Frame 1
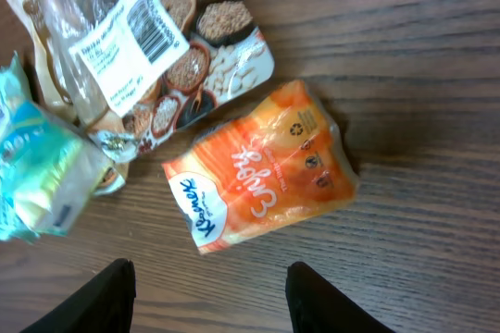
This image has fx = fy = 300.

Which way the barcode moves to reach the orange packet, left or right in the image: right.
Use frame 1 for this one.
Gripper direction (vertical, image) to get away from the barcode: down.
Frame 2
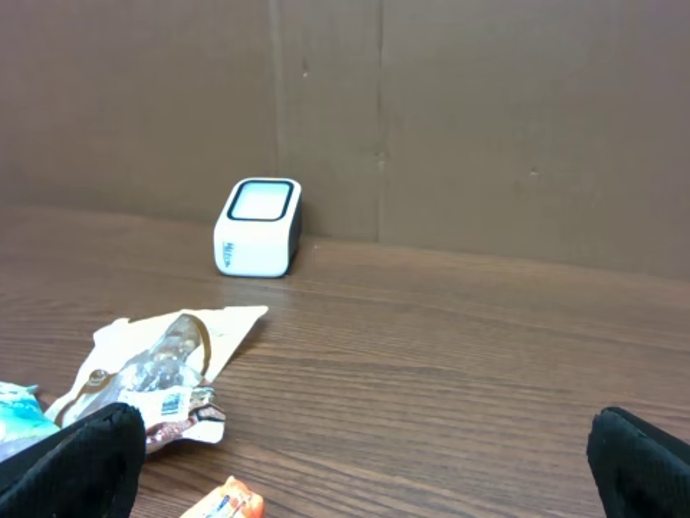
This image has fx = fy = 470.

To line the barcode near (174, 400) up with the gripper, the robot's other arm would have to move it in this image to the right.
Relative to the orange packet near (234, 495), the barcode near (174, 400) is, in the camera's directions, 2.5 inches to the left, 0.9 inches up and 3.1 inches forward.
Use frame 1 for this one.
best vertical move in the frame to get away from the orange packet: down
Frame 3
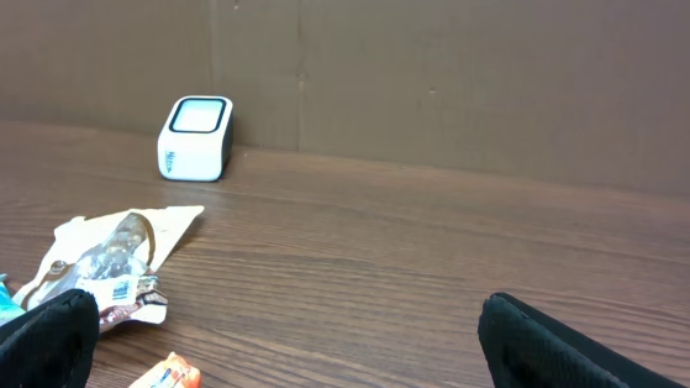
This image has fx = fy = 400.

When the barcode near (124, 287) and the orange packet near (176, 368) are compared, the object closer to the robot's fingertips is the orange packet.
